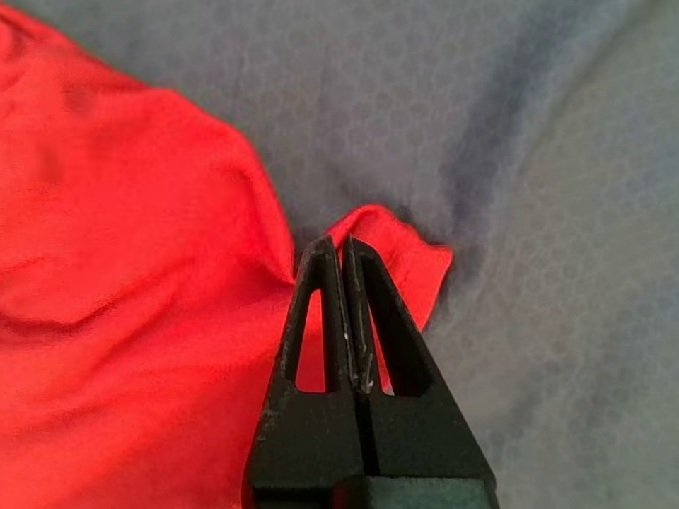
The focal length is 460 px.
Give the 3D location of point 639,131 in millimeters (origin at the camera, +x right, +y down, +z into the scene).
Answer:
(109, -45, 175)

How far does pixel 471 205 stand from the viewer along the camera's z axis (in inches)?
6.54

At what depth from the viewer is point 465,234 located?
0.167 meters

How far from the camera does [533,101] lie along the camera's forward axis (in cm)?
16.3

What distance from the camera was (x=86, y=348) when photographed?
0.134m

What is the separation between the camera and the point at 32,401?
0.433ft

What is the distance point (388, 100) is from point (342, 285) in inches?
3.17

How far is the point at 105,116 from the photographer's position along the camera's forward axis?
0.435ft

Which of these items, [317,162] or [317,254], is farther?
[317,162]

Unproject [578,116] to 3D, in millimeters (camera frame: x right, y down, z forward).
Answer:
(85, -49, 170)

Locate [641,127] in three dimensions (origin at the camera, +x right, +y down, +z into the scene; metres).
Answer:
(0.110, -0.046, 0.176)

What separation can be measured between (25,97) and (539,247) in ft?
0.582

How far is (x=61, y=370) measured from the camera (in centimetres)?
13.2

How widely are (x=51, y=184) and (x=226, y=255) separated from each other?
5.8 cm

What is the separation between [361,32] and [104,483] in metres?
0.169

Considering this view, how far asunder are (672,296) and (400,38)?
0.143 meters

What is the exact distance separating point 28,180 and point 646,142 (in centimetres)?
21.3

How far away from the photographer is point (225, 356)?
139 millimetres

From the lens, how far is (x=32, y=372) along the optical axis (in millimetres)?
129

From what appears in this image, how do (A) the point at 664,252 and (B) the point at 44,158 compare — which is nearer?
(B) the point at 44,158
